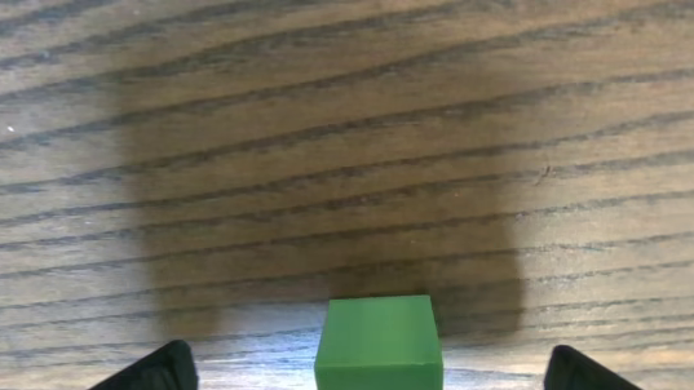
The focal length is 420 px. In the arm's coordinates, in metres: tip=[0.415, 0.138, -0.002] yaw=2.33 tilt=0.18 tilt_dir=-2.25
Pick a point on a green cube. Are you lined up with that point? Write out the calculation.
Green cube: pixel (379, 375)
Spot straight below the gripper: (369, 366)
Error right in the picture: about 0.003 m
Error up in the picture: about 0.007 m (measured parallel to the ground, though from here the point appears below the landing spot)
Picture right, in the arm's axes = (cos(yaw), sin(yaw)) = (cos(2.33), sin(2.33)) = (-0.688, 0.725)
Picture up, in the arm's axes = (-sin(yaw), cos(yaw)) = (-0.725, -0.688)
Move = error right * picture right + error up * picture up = 0.003 * (-0.688, 0.725) + 0.007 * (-0.725, -0.688) = (-0.007, -0.003) m
Goal = tip + move = (0.415, 0.138) + (-0.007, -0.003) = (0.408, 0.135) m
Distance to move = sqrt((-0.007)^2 + (-0.003)^2) = 0.008 m
Lined up (within 0.02 m)? 0.008 < 0.02, so yes
